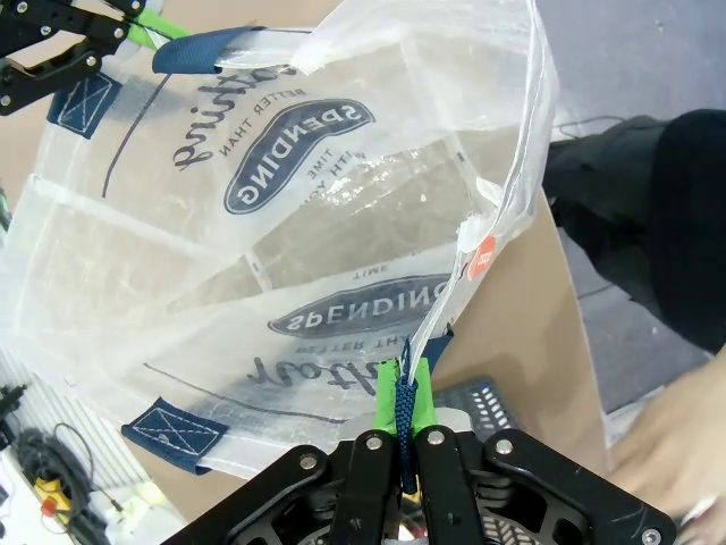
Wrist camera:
Input: Which one is farther, camera-wise: the point at <244, 58> or the point at <600, 522>?
Output: The point at <244, 58>
Input: Depth-wise, which is further back, the point at <401, 167> or the point at <489, 470>?
Output: The point at <401, 167>
Input: depth check: the point at <73, 411> vs the point at <465, 512>, which is farther
Output: The point at <73, 411>
Input: Less than 20 cm from the camera: is that where the point at <546, 218> is?
Output: No
Input: How far do you reckon the point at <73, 411> is from the point at <600, 522>? No need to be exact.
Output: 87 cm
